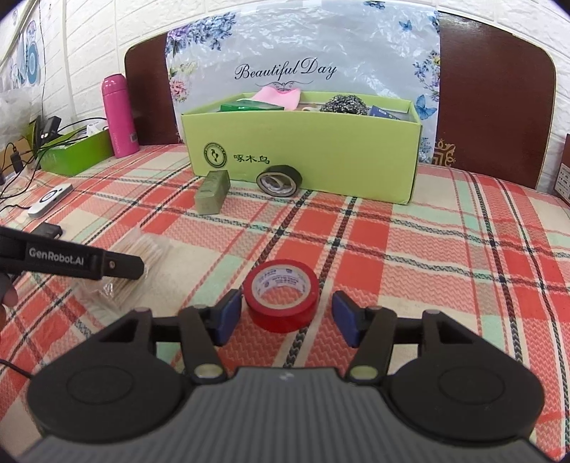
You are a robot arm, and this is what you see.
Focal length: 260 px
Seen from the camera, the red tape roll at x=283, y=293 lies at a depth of 15.3 centimetres.
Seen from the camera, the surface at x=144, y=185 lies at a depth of 34.3 centimetres.
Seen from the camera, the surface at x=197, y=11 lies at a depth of 36.0 centimetres.
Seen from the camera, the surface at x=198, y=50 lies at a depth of 38.4 centimetres.
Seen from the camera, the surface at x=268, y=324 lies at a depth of 14.5 centimetres.
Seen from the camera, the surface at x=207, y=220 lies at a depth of 25.9 centimetres.
